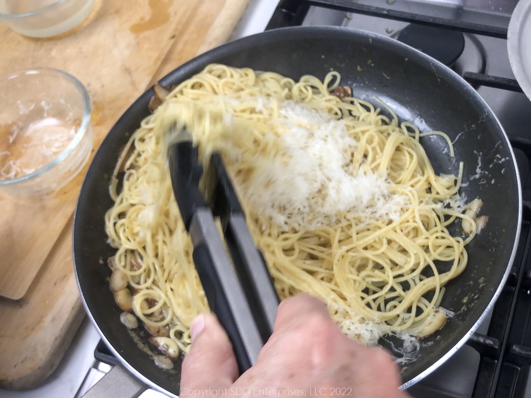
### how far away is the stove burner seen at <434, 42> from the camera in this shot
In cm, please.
51.3 cm

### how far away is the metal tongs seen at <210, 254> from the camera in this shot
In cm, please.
34.4 cm

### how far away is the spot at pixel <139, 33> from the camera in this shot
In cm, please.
57.1 cm

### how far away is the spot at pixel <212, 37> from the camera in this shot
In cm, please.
56.3 cm

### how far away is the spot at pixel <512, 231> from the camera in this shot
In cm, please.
40.0 cm

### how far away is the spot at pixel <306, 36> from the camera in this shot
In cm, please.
51.0 cm

